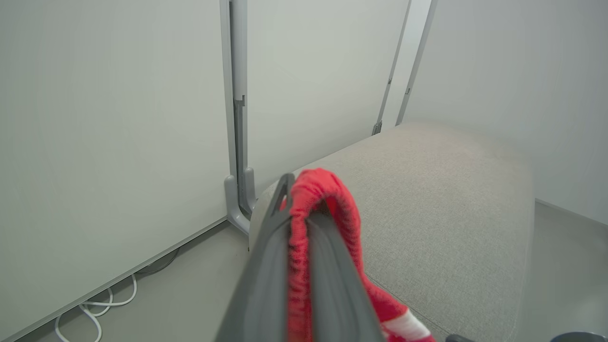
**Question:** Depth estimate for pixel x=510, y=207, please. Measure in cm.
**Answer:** 55.7 centimeters

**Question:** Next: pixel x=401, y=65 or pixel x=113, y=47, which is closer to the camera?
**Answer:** Pixel x=113, y=47

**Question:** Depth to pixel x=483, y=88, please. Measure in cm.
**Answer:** 111.0 centimeters

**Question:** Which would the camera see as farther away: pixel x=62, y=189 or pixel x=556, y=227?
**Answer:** Pixel x=556, y=227

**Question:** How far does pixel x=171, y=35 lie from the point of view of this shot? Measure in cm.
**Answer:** 49.2 centimeters

